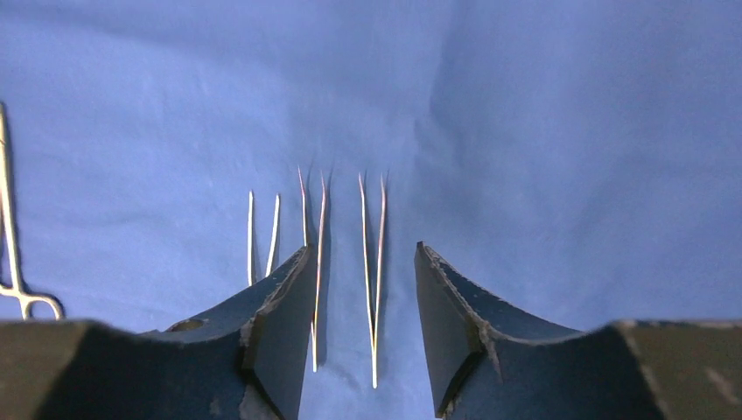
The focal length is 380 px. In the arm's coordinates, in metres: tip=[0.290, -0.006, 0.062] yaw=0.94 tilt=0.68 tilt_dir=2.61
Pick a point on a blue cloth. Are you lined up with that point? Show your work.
Blue cloth: pixel (539, 113)
Where the gripper would land if it went straight down: (374, 222)
Gap right in the image: about 0.080 m
Gap up in the image: about 0.056 m
Image right, in the arm's axes = (cos(yaw), sin(yaw)) = (cos(0.94), sin(0.94)) = (0.590, 0.808)
Image up, in the arm's axes = (-sin(yaw), cos(yaw)) = (-0.808, 0.590)
Move = gap right * image right + gap up * image up = 0.080 * (0.590, 0.808) + 0.056 * (-0.808, 0.590) = (0.002, 0.098) m
New position = tip + move = (0.290, -0.006) + (0.002, 0.098) = (0.292, 0.092) m
Distance to move = sqrt(0.002^2 + 0.098^2) = 0.098 m
Lined up (within 0.02 m)? 0.098 >= 0.02, so no
